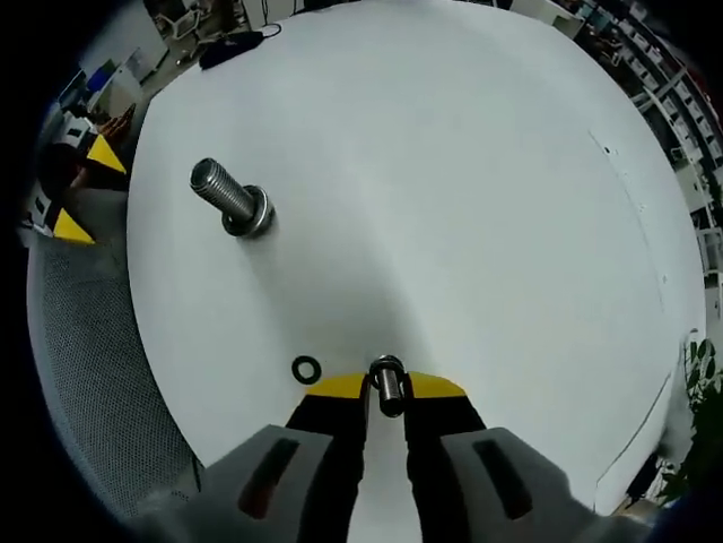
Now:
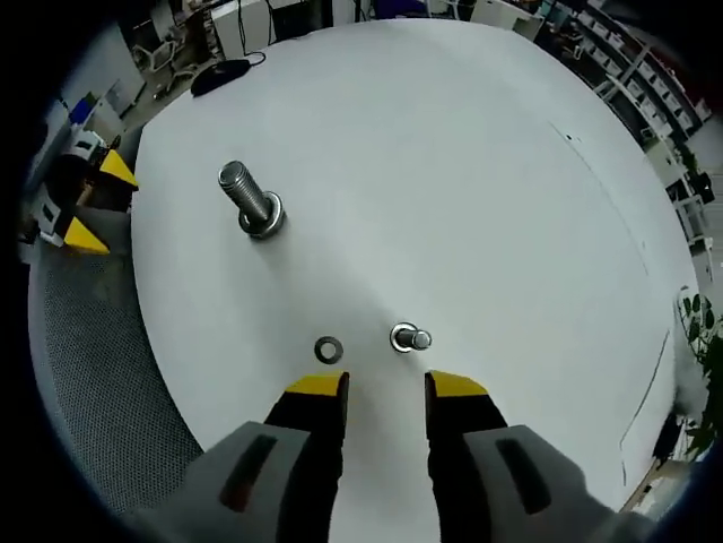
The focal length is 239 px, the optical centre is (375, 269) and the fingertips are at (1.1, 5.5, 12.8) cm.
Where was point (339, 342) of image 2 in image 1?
[317, 361]
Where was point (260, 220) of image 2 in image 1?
[244, 219]
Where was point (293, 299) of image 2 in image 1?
[279, 302]
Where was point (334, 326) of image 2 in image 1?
[320, 329]
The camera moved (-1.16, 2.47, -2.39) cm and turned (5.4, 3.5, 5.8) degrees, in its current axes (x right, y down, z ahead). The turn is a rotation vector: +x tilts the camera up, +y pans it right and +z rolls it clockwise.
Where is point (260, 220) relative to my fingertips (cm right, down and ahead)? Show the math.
In image 1: (244, 219)
Lens distortion: too large to triangulate
Estimated depth ≈ 15.5 cm
Right of the camera ≈ -8.3 cm
Down from the camera ≈ -3.5 cm
From the fingertips = (right, down, depth) - fingertips = (-8.3, -3.5, 15.5) - (1.1, 5.5, 12.8) = (-9.4, -9.0, 2.7) cm
Is that point where the fingertips would close? no
